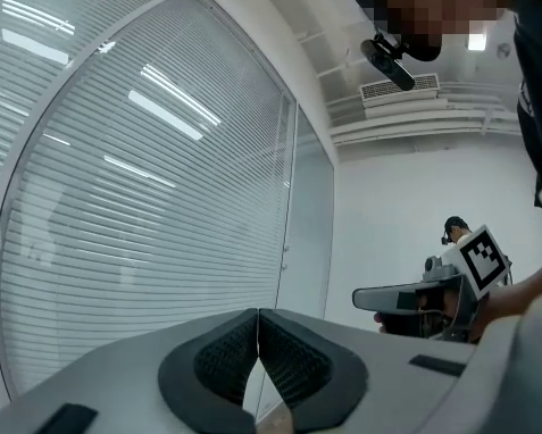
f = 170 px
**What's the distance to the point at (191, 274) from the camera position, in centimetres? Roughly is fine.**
Somewhere near 53 centimetres.

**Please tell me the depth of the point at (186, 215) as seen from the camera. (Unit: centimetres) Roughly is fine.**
It's 53 centimetres away.

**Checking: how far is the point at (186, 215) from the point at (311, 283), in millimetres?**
They're about 1208 millimetres apart.

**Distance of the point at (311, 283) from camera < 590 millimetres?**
Nope.

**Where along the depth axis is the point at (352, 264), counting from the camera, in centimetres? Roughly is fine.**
Depth: 182 centimetres.

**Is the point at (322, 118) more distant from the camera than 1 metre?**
Yep.

